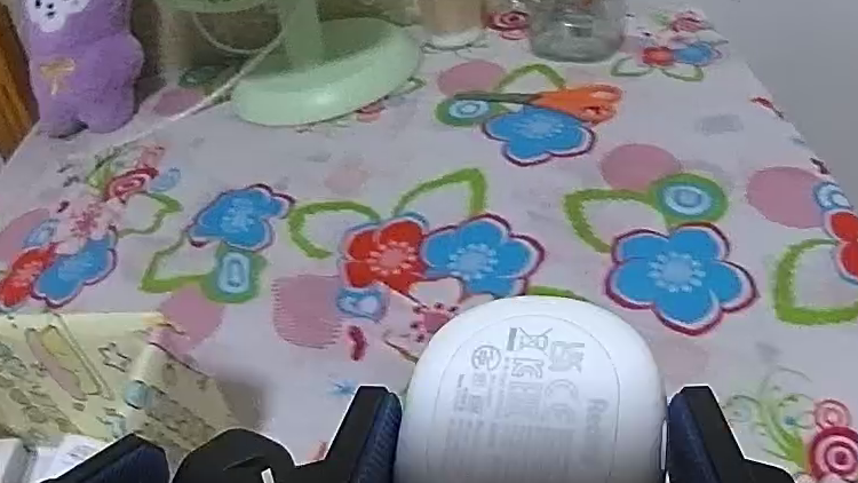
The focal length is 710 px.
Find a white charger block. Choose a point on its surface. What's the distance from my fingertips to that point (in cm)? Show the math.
Where the fingertips would meet: pixel (538, 422), depth ≈ 12.9 cm
White charger block: pixel (529, 469), depth ≈ 10.4 cm
Ahead = object depth − fingertip depth = 10.4 − 12.9 = -2.5 cm
Right of the fingertips ≈ -0.2 cm
Down from the fingertips ≈ 0.1 cm
Straight-line distance = √(ahead² + right² + down²) = √((-2.5)² + (-0.2)² + 0.1²) = 2.5 cm
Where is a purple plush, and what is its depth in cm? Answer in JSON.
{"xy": [84, 55], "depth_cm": 54.2}
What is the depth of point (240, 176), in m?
0.494
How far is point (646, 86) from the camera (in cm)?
53.8
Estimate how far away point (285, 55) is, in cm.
60.3
